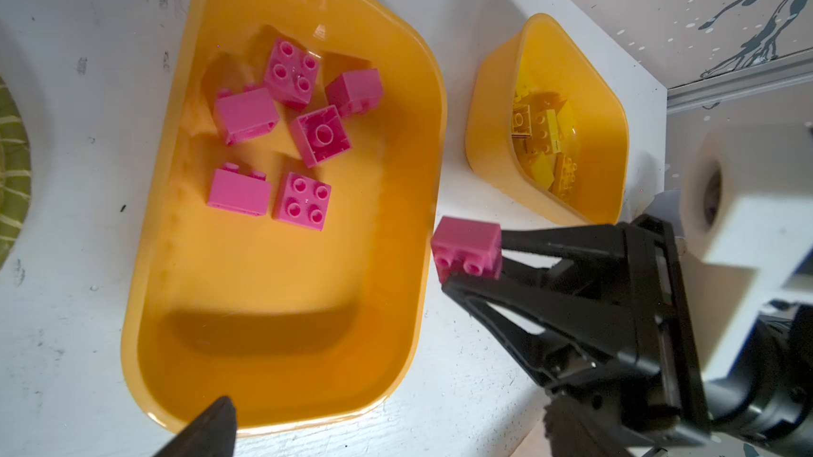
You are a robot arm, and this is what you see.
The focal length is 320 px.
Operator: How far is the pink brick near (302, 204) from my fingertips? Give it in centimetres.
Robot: 15.4 cm
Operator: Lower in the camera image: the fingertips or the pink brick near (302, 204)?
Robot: the fingertips
